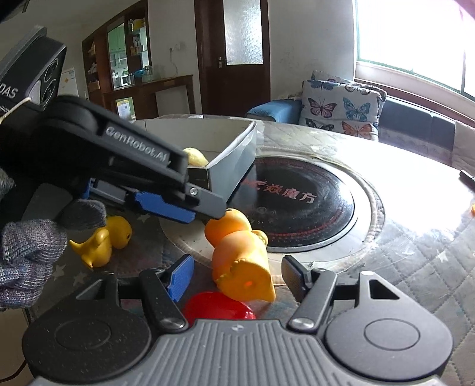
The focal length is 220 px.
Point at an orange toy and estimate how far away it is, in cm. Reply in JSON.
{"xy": [241, 272], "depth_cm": 14.3}
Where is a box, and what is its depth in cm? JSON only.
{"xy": [216, 141], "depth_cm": 39.8}
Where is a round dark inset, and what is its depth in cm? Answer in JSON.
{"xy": [294, 200], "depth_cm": 29.5}
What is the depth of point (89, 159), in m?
0.085
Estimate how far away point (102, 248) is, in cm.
18.7
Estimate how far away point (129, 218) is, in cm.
27.1
